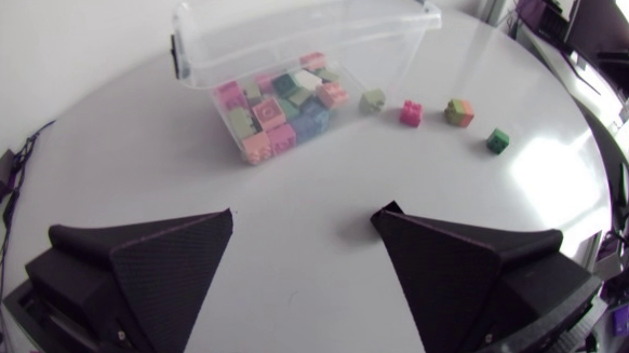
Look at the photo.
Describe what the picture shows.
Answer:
A gripper's two dark fingers are over a white table with a clear container of colourful toy bricks and a few more bricks lying beside it.
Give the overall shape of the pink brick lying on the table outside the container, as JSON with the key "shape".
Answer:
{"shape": "cube-like"}
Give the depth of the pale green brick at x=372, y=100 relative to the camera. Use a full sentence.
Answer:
The pale green brick at x=372, y=100 is at a depth of 320 mm.
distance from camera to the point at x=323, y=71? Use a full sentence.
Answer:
Seen from the camera, the point at x=323, y=71 lies at a depth of 214 mm.
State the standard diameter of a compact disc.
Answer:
A standard compact disc is 12 cm in diameter.
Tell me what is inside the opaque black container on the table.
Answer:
The container is actually clear, not opaque black, and it holds colourful toy bricks.
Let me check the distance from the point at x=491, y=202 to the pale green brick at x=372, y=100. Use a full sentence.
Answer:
The distance of the point at x=491, y=202 from the pale green brick at x=372, y=100 is about 233 mm.
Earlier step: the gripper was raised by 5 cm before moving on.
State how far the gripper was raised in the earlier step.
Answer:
The gripper was raised by 5 cm.
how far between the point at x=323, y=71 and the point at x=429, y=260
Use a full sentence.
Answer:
The vector from the point at x=323, y=71 to the point at x=429, y=260 has a length of 193 mm.
